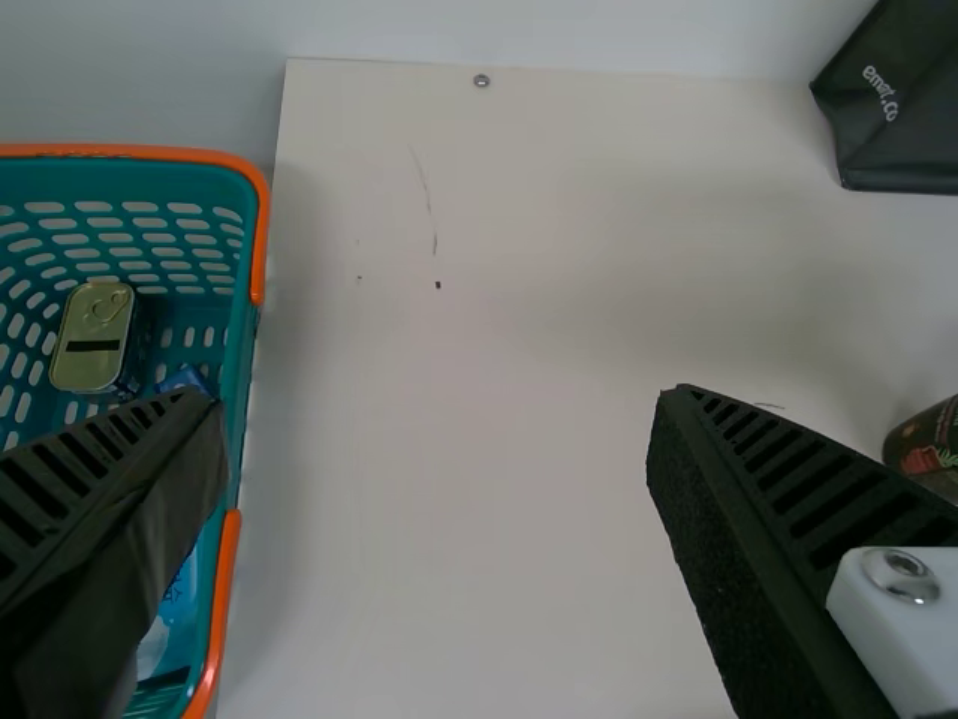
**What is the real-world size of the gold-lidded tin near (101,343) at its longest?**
Looks like 10.1 cm.

